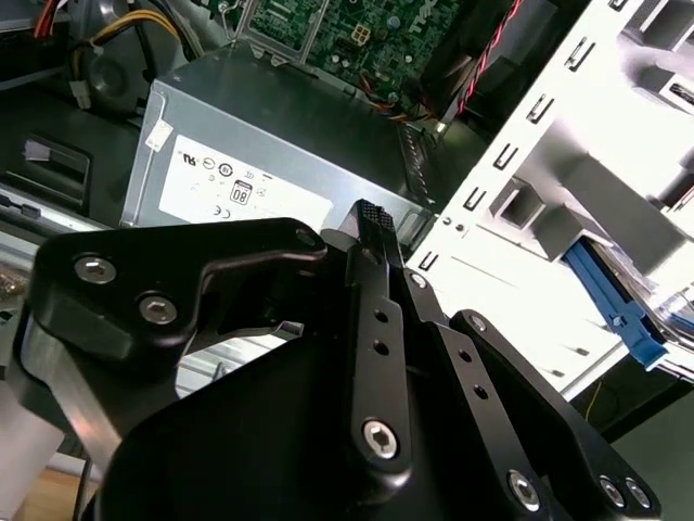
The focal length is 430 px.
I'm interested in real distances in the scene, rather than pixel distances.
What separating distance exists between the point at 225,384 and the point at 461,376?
46mm

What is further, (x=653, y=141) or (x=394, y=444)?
(x=653, y=141)

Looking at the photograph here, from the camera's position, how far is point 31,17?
263 mm

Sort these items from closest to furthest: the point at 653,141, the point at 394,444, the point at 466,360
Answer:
the point at 394,444
the point at 466,360
the point at 653,141

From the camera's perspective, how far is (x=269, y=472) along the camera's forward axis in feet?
0.197

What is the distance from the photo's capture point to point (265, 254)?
10.1 centimetres

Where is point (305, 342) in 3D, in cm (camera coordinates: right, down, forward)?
(-0.8, 1.7, 9.0)

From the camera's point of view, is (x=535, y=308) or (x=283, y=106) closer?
(x=283, y=106)

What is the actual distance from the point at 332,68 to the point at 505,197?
0.163 metres

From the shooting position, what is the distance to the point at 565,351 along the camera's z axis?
1.569 feet

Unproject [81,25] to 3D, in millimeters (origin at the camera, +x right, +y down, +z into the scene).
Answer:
(-187, -165, 301)

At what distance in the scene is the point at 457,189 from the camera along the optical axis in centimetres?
19.1

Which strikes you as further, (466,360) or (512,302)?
(512,302)

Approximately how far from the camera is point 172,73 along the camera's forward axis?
0.196 metres

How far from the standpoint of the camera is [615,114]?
0.330 metres

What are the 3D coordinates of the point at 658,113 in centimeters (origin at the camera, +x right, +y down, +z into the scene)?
(24.2, -11.2, 32.8)

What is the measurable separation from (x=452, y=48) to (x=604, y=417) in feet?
6.610

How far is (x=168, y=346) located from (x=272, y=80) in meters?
0.227

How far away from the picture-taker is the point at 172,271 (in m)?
0.080

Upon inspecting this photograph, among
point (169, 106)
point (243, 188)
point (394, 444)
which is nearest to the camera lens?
point (394, 444)

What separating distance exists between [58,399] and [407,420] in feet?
0.195

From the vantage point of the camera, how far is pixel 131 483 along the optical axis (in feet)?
0.167
